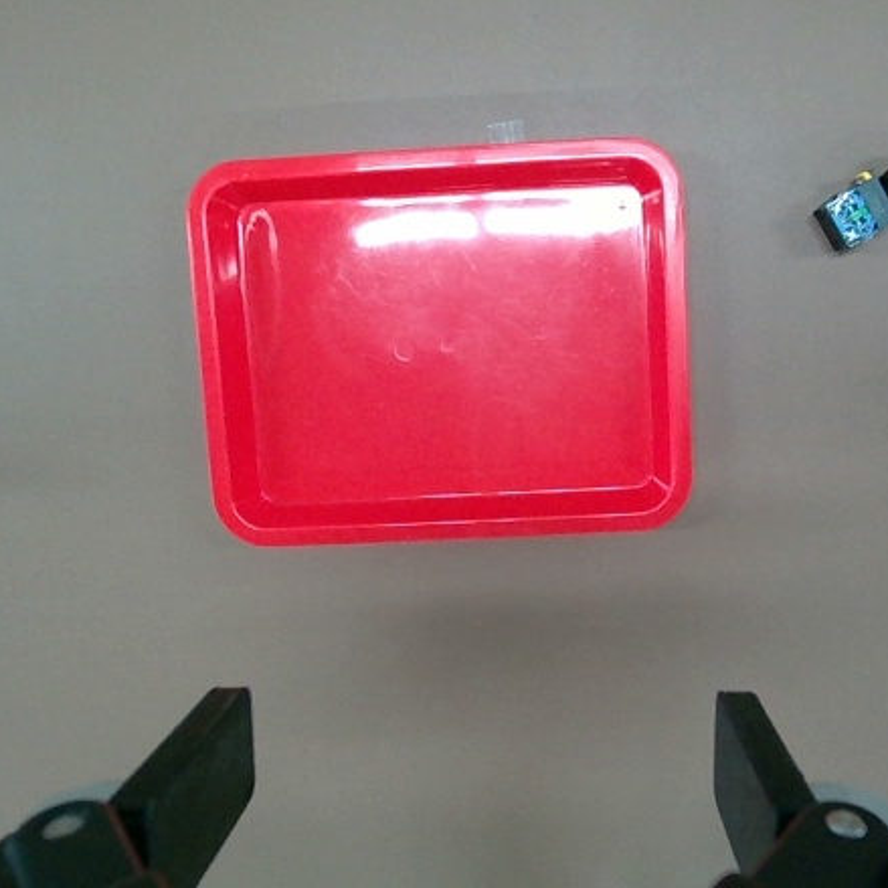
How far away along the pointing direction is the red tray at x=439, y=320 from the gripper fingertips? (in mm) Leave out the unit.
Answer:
397
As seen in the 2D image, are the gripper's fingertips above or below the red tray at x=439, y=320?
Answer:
below
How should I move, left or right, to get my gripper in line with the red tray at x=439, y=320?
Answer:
left
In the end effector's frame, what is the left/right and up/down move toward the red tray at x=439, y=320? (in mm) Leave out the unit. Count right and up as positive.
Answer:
(-58, 92)
